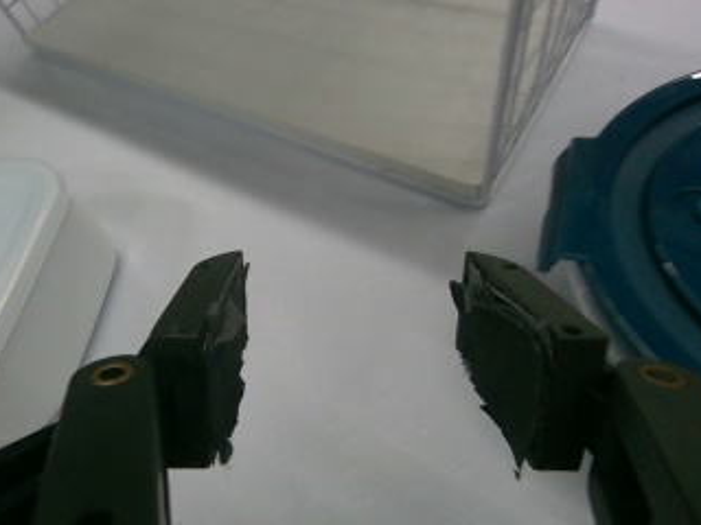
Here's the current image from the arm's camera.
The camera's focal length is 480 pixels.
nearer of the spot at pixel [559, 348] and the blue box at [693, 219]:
the spot at pixel [559, 348]
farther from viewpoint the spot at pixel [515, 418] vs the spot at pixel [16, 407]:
the spot at pixel [16, 407]
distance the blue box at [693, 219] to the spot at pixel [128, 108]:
32.5 cm
